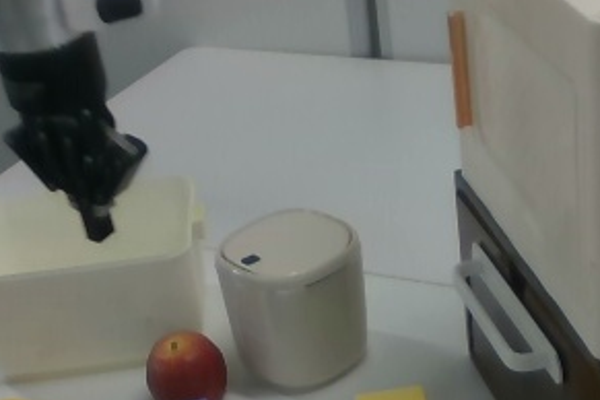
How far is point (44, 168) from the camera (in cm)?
98.6
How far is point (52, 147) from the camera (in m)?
0.954
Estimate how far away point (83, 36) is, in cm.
90.9
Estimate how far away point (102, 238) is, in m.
1.007
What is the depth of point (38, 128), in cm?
95.8
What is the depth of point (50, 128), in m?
0.951
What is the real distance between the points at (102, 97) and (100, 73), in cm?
1.8
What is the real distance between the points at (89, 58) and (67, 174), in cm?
10.4
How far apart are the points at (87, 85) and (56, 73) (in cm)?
2.7
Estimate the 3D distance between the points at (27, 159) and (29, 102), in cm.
9.1
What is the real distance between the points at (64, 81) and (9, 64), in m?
0.040
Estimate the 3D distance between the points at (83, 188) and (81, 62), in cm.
11.1
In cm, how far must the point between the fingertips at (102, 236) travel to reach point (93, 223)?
2.4
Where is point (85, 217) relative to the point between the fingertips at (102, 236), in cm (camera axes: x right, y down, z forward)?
-0.9, -1.3, -2.1
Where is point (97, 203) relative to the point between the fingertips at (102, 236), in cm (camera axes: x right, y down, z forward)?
0.3, -2.3, -3.4
